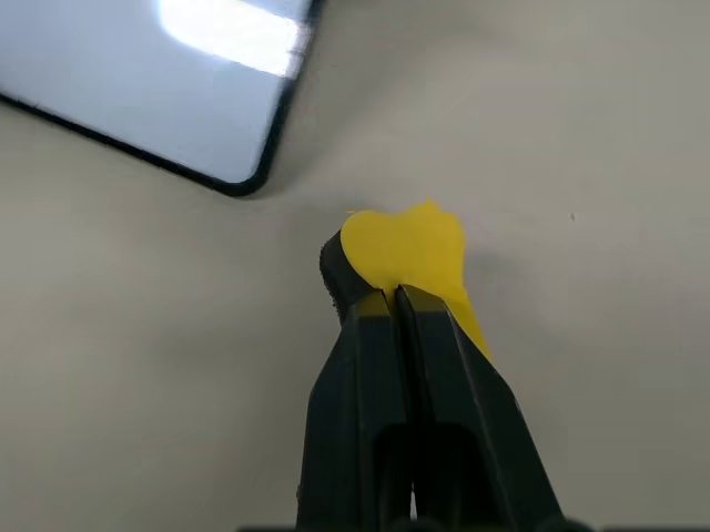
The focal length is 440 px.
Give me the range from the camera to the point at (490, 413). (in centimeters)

6.2 cm

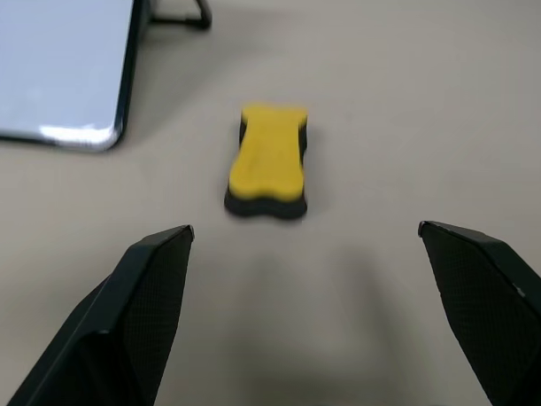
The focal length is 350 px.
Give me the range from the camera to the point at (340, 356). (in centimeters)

12.6 cm

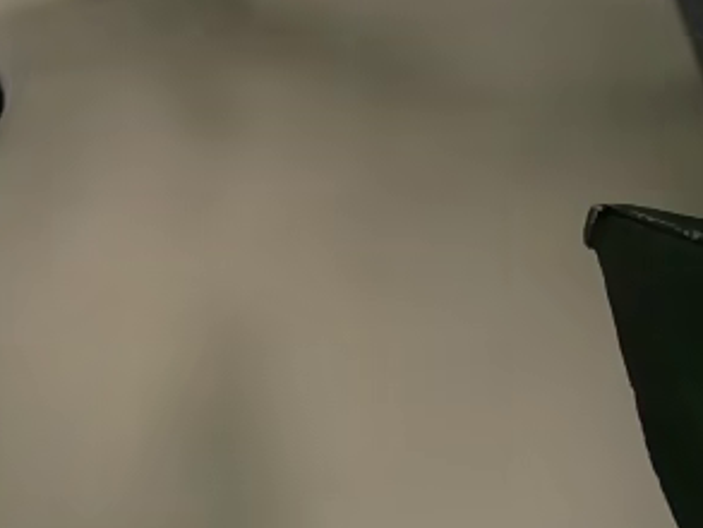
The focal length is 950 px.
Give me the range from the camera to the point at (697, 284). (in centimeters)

9.0 cm

